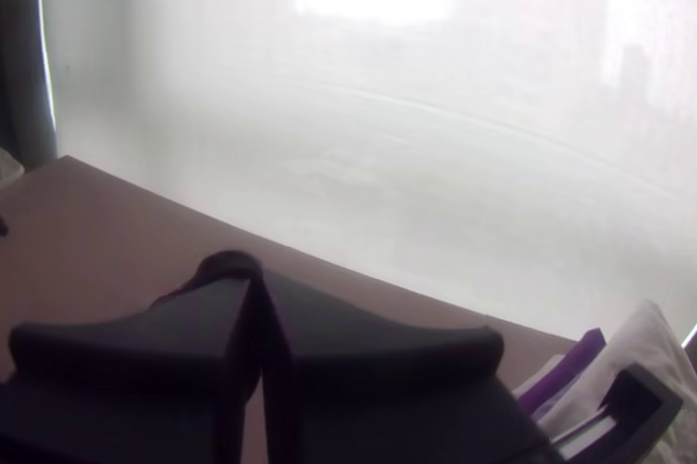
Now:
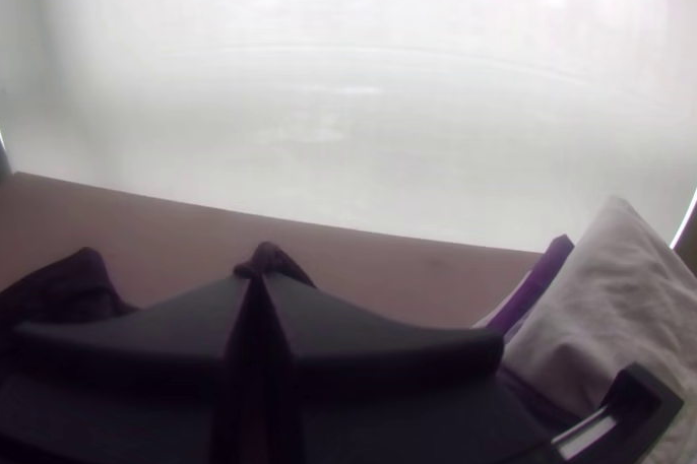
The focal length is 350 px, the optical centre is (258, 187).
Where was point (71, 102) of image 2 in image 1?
[137, 100]
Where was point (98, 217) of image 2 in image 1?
[148, 224]
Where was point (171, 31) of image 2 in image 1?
[256, 55]
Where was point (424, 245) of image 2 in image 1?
[465, 314]
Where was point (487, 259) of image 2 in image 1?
[519, 337]
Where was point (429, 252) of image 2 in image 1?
[468, 322]
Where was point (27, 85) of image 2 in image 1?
[94, 73]
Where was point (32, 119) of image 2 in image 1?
[91, 107]
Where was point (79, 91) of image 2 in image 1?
[148, 92]
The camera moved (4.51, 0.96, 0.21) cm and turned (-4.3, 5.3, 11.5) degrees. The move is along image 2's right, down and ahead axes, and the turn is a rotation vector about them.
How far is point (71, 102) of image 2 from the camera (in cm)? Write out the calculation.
Match in image 1: (137, 100)
Lens distortion: too large to triangulate
Depth ≈ 70.9 cm
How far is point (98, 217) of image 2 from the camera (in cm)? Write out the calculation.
Match in image 1: (148, 224)
Lens distortion: too large to triangulate
Depth ≈ 51.8 cm
